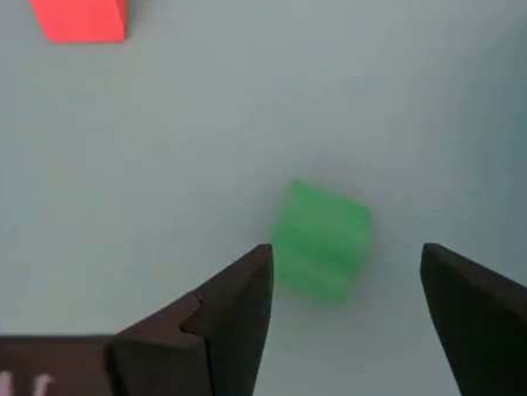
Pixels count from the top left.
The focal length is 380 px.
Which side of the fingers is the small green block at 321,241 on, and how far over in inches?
left 0.3
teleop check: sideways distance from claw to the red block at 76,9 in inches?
left 3.8
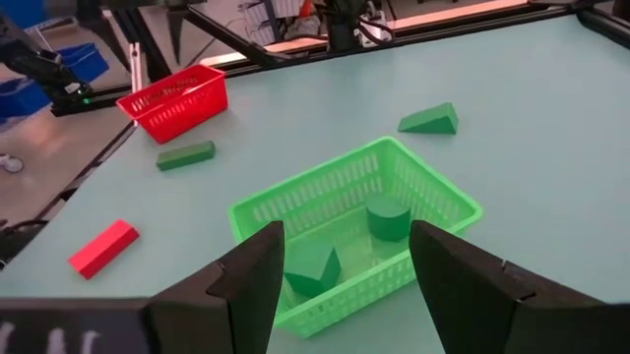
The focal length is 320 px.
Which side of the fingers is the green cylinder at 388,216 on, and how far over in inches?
right 1.7
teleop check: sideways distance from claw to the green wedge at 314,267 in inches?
left 0.5
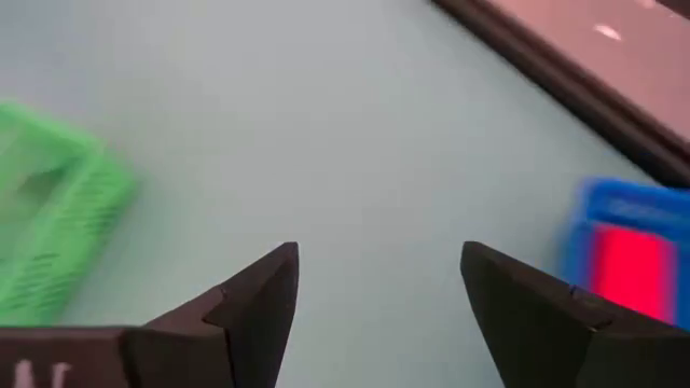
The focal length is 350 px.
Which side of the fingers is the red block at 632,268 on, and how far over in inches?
right 5.2
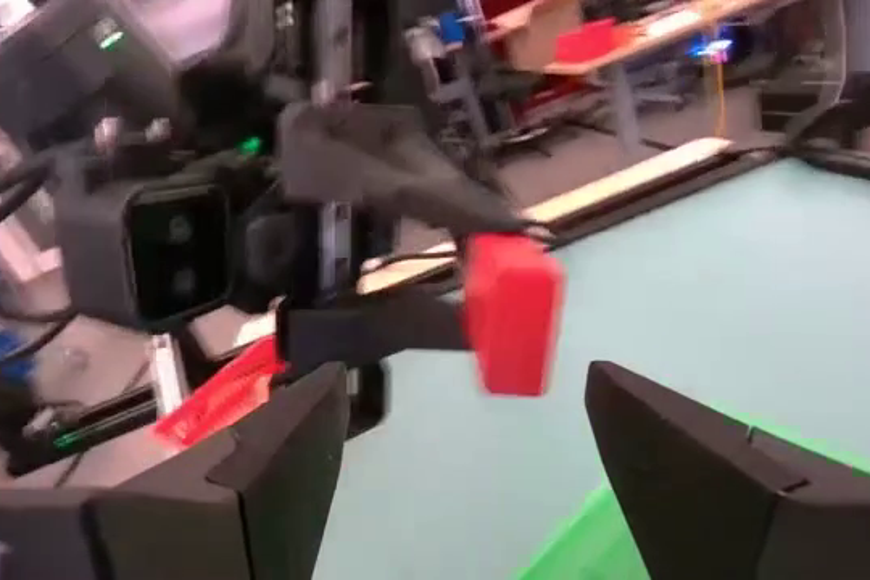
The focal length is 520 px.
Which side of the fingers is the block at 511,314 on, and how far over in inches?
right 0.3
